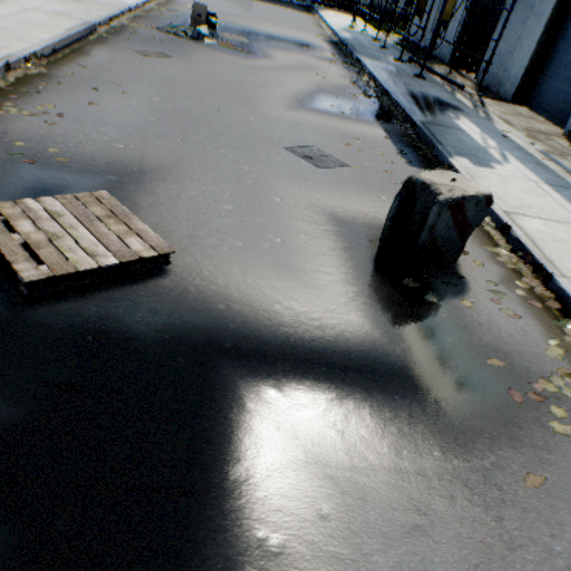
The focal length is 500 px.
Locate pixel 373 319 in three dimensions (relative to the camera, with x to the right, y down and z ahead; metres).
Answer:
(0.81, 0.34, 4.57)

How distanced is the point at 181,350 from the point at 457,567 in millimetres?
2293

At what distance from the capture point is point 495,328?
16.1ft

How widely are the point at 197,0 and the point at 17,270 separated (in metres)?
24.7

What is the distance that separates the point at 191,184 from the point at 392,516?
4.75 metres

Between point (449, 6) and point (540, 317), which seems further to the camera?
point (449, 6)

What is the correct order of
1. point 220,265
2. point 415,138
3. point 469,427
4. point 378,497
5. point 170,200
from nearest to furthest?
point 378,497
point 469,427
point 220,265
point 170,200
point 415,138

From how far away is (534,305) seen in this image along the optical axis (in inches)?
215

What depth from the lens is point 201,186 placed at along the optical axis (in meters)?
6.37

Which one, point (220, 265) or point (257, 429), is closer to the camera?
point (257, 429)

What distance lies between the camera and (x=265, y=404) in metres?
3.34

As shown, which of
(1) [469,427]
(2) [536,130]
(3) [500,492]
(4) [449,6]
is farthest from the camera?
(4) [449,6]

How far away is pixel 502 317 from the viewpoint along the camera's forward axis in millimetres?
5116

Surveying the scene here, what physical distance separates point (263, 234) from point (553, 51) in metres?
14.5

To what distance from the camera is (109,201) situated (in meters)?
5.09

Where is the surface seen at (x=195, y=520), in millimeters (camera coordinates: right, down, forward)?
(-480, 1261, 2489)

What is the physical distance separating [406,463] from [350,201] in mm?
4480

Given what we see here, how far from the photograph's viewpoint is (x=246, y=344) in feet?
12.7

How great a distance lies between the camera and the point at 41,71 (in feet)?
29.9

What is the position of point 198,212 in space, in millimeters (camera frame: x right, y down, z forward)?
(-980, -779, 5712)

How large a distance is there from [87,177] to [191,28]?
13.3m

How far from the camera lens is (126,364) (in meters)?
3.39

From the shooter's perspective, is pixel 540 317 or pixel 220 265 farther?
pixel 540 317
